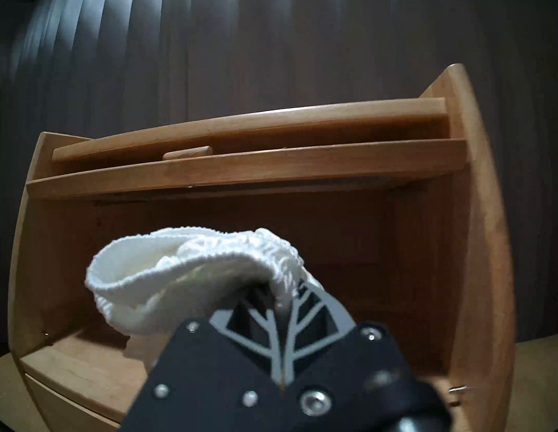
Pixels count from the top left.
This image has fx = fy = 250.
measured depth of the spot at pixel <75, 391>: 0.156 m.
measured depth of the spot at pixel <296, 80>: 0.929 m.
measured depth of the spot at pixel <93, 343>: 0.226 m.
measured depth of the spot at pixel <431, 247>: 0.206 m.
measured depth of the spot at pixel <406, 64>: 0.830 m.
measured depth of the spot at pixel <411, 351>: 0.199 m.
